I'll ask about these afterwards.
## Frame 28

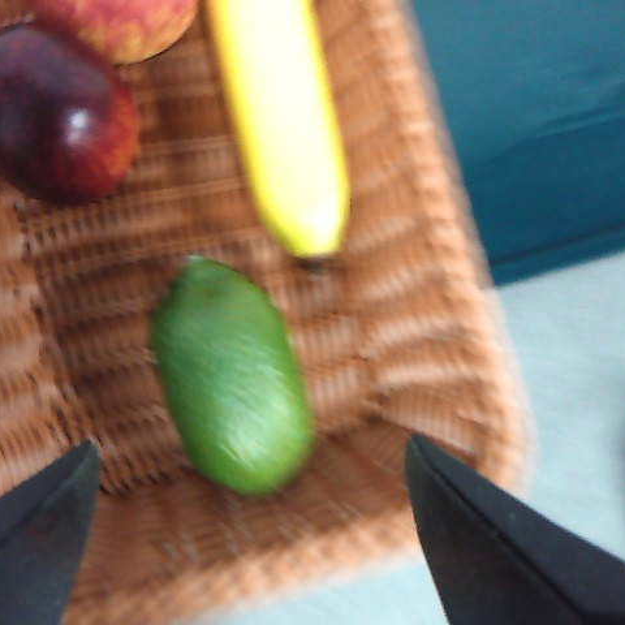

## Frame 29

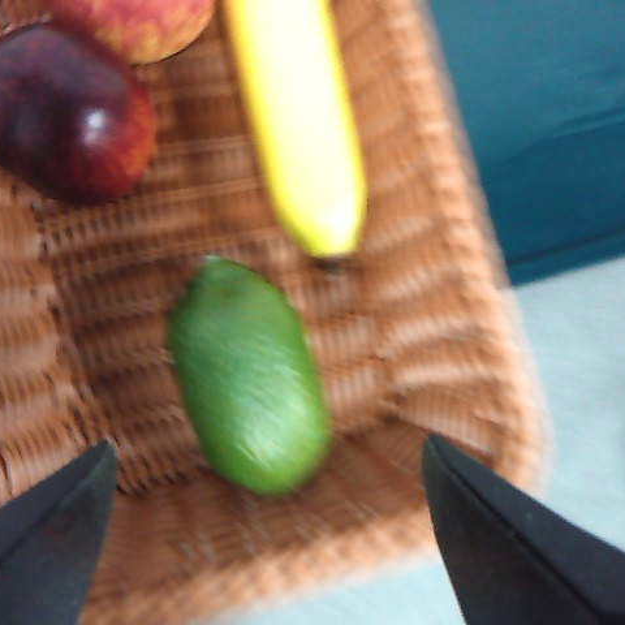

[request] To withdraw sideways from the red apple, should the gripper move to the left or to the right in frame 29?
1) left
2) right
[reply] 2
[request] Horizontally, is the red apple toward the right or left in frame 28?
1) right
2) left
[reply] 2
